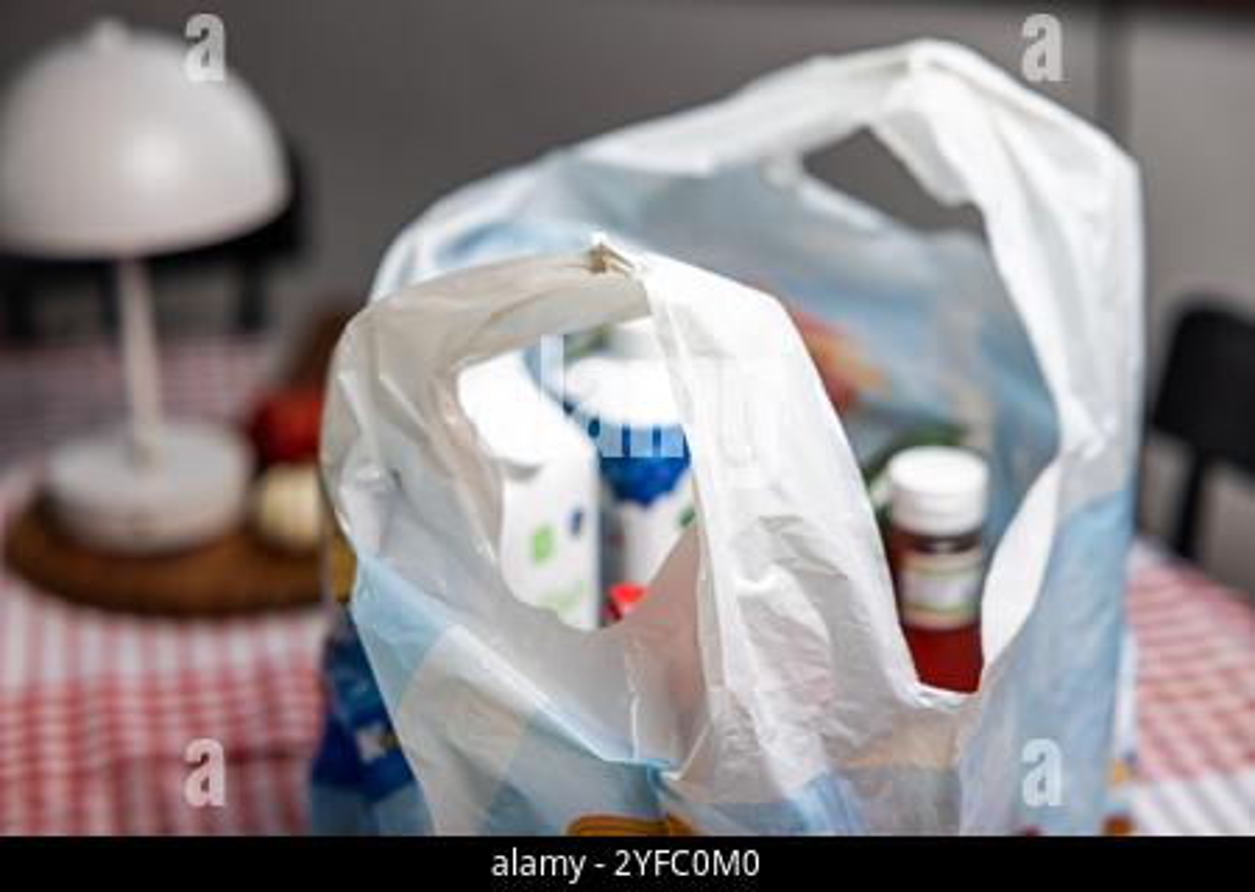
Give me the depth of the white plastic bottle at column 634, row 450. Measure in m.
1.19
Report the depth value at the white plastic bag at column 782, row 511. Measure in m.
1.04
For this image, determine the depth of the lamp stand at column 149, row 458. Measure in m.
1.62
Guess how far the red object on table at column 288, row 425 is from the lens. Measure in m.
1.64
